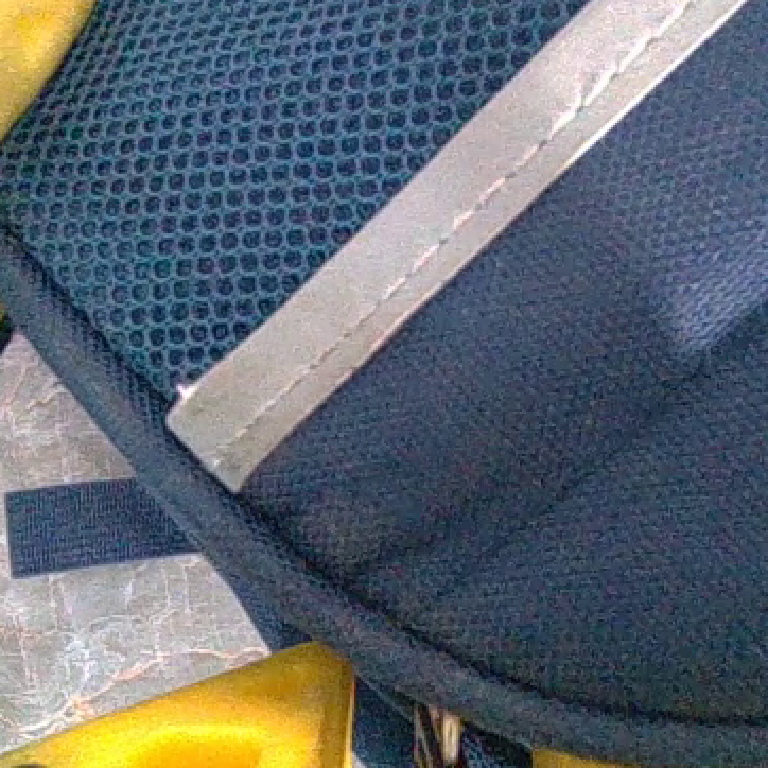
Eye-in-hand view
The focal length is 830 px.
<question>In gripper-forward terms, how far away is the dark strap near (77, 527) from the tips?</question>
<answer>approx. 14.7 cm</answer>
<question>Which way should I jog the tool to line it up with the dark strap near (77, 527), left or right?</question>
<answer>left</answer>
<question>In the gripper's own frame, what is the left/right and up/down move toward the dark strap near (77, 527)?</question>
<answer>left: 11.8 cm, down: 8.8 cm</answer>
